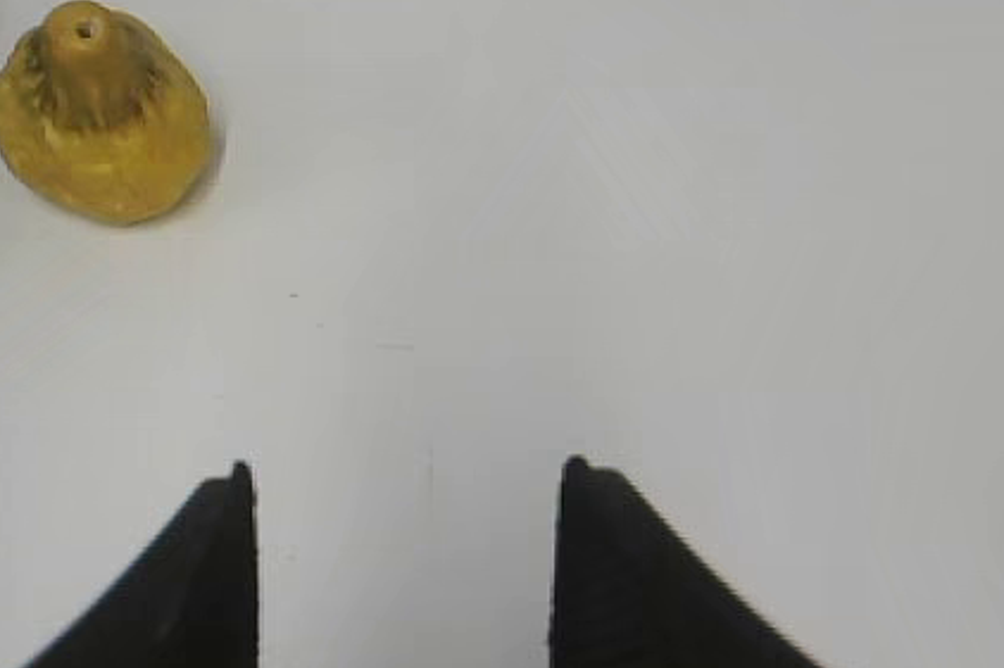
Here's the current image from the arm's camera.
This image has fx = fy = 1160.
width of the lumpy yellow pear: 0.07 m
the lumpy yellow pear camera distance: 0.37 m
